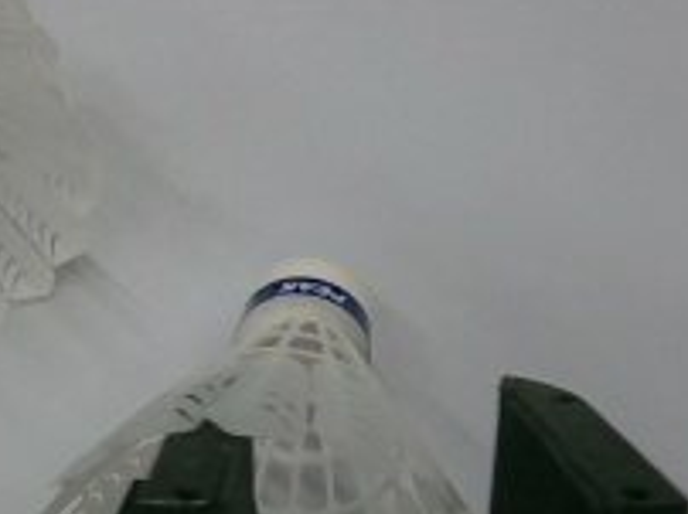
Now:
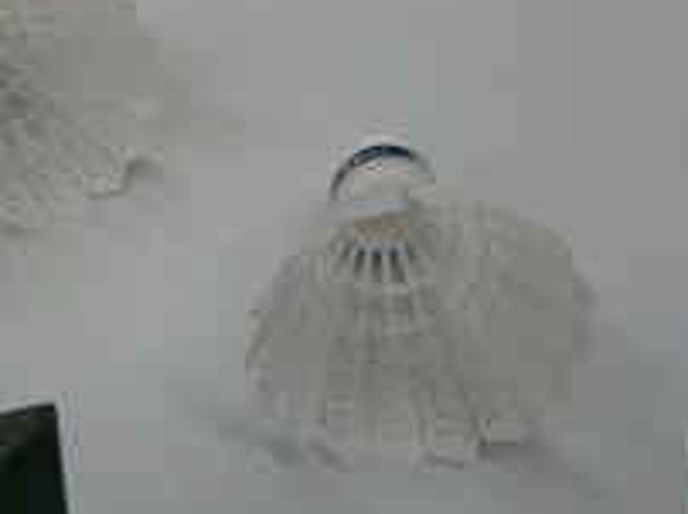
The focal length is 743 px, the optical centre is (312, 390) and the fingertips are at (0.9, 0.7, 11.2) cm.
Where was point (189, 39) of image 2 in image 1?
[162, 100]
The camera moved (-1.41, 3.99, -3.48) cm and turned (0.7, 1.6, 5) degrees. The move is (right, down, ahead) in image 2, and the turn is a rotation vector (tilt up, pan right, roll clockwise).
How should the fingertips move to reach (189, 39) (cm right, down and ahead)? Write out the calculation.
Match in image 1: (162, 100)
Lens distortion: small
Without the rotation = (162, 100) rotated by (-0.7, -1.6, -5) degrees = (117, 124)
Shift in y = 124 - 39 = 85 px
Pixels from centre = 124 - 390 = -266 px
Depth = (focal length × move down - pixels from centre × move ahead) / shift = (743 × 3.99 - (-266) × (-3.48)) / 85 = (2964.57 - 925.68) / 85 = 2038.89 / 85 = 24.0 cm
Right of the camera = (x - centre x) × depth / focal length = (189 - 312) × 24.0 / 743 = -4.0 cm
Down from the camera = (y - centre y) × depth / focal length = (39 - 390) × 24.0 / 743 = -11.3 cm
Offset = (right, down, depth) - fingertips = (-4.0, -11.3, 24.0) - (0.9, 0.7, 11.2) = (-4.9, -12.0, 12.8) cm
Between the fingers? no
